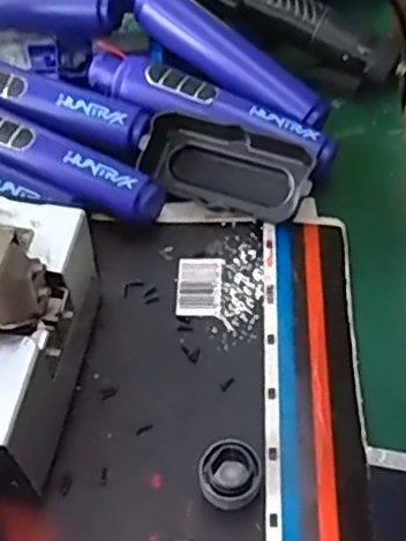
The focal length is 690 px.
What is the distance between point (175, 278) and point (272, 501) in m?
0.142

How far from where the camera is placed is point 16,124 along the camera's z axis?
43.5 cm

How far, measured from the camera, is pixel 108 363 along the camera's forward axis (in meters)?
0.381

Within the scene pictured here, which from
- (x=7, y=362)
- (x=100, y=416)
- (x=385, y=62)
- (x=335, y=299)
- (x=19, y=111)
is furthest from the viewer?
(x=385, y=62)

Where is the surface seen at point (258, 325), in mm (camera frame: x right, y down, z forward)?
(32, 32, 390)

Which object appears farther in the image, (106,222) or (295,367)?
(106,222)

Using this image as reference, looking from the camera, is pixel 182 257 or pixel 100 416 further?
pixel 182 257

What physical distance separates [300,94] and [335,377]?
7.94 inches

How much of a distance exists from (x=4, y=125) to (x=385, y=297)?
25.8 centimetres

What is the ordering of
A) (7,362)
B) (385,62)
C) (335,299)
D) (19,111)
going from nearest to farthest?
(7,362), (335,299), (19,111), (385,62)

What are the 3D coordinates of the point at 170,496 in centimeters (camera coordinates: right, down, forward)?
(-1.6, 11.3, 34.2)

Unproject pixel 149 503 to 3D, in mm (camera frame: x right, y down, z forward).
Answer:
(-26, 115, 340)

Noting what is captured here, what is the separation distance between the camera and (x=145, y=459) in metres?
0.352

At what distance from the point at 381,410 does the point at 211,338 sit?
100mm

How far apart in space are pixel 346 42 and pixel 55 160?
0.227 metres

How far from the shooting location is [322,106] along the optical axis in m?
0.462

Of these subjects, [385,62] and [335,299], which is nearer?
[335,299]

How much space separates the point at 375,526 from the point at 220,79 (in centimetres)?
30.9

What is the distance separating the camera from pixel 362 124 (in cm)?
48.3

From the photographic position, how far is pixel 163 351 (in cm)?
38.5

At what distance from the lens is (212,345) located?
1.264 feet

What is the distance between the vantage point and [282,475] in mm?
342

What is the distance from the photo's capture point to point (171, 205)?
441 millimetres
